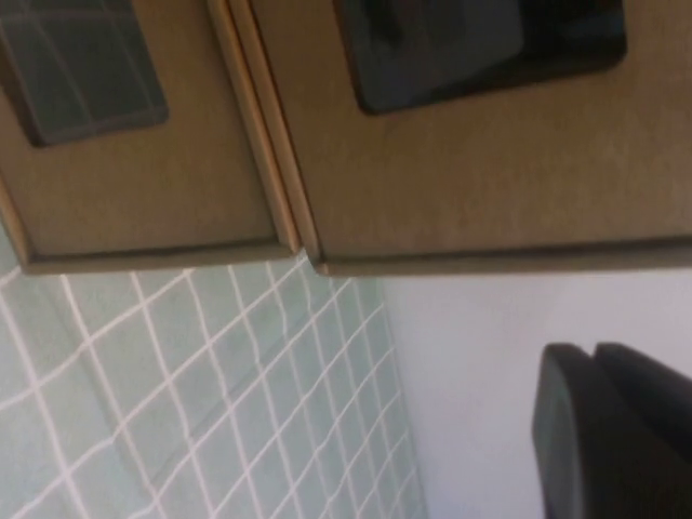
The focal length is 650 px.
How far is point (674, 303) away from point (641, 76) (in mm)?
379

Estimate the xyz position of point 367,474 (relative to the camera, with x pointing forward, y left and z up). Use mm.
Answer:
(578, -26, -183)

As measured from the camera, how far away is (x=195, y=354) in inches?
15.40

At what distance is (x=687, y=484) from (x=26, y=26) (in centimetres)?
25.4

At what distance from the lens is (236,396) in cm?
42.4

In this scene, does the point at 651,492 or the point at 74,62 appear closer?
the point at 651,492

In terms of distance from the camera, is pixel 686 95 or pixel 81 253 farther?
pixel 81 253

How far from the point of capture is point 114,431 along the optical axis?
13.21 inches

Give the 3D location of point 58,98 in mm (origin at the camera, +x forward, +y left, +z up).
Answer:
(246, 104, 63)

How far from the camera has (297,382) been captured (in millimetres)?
487

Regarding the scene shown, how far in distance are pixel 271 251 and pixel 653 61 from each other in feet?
0.427

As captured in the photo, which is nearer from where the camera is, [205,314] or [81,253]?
[81,253]

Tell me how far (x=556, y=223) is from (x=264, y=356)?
11.59 inches

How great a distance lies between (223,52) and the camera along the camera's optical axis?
0.204 m

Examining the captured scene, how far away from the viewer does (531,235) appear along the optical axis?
0.195m

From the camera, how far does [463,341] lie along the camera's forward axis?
0.596 metres

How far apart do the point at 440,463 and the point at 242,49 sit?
561 millimetres

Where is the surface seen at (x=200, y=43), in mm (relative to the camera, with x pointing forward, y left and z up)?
(208, 43, 71)

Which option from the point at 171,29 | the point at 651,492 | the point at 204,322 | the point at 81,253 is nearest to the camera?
the point at 651,492

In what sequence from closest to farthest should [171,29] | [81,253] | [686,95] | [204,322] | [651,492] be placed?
[651,492]
[686,95]
[171,29]
[81,253]
[204,322]

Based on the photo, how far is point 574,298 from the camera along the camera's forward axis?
0.528 metres

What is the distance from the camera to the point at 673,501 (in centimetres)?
6.2

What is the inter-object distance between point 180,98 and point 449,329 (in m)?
0.423
